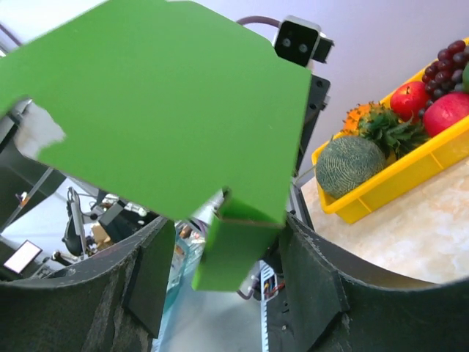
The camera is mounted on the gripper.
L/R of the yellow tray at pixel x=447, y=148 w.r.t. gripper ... right
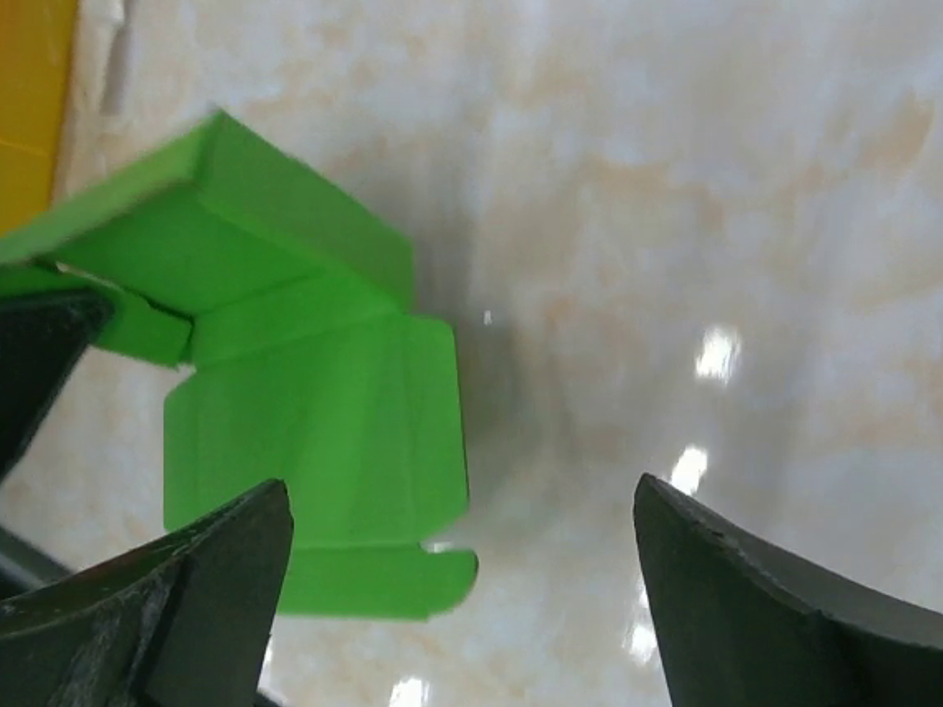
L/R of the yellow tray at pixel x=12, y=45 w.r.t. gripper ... left
